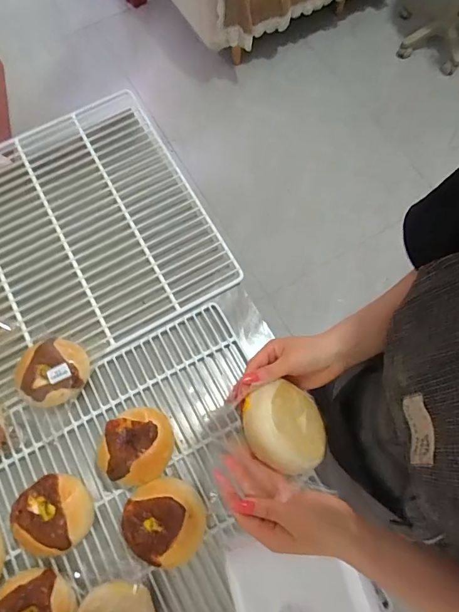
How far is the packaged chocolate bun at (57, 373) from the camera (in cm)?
64.3
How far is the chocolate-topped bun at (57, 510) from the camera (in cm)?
57.7
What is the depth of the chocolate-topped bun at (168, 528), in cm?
57.4
